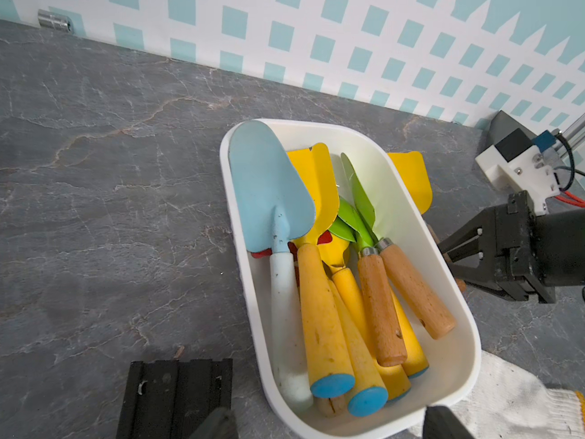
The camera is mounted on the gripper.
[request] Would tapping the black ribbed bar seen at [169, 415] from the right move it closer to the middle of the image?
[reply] no
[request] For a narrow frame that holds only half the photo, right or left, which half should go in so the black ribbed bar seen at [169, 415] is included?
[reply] left
